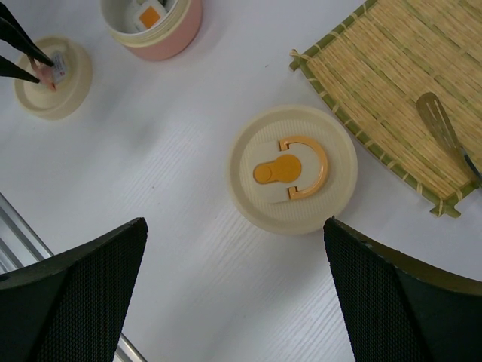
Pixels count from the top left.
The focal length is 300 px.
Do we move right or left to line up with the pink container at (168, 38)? left
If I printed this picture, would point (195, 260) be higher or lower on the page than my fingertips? lower
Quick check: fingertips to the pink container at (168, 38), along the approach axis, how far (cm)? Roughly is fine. 26
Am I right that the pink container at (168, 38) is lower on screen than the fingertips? no
